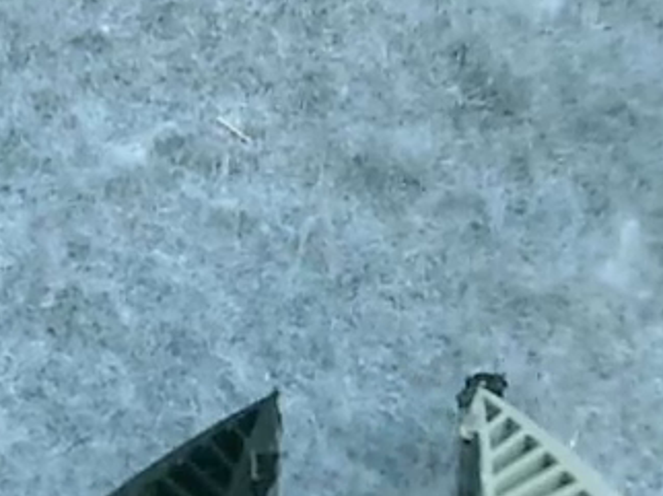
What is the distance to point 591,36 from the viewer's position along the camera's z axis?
0.136 m

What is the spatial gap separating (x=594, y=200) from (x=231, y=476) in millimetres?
64

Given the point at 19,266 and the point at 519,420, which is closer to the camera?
the point at 519,420

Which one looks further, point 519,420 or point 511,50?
point 511,50

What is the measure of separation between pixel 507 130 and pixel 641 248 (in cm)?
2.5

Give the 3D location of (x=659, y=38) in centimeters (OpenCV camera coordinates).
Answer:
(4.6, -3.0, 13.5)

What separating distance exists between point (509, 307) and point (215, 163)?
0.048 meters

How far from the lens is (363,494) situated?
131mm

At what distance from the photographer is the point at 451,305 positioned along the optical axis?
13.3 centimetres

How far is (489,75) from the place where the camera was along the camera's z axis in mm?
136

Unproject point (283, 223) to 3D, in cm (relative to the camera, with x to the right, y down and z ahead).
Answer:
(-0.7, -0.4, 13.7)

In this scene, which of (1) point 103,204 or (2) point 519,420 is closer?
(2) point 519,420

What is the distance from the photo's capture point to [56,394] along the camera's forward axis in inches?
5.38

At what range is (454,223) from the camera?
0.441 feet

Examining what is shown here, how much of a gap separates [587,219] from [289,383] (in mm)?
49

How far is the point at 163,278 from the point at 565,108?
0.207 ft

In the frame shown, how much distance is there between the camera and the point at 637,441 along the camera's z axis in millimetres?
129

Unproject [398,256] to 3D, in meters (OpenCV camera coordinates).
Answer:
(0.010, 0.001, 0.135)

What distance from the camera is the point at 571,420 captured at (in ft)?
0.427

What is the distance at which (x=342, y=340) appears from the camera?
0.440 ft
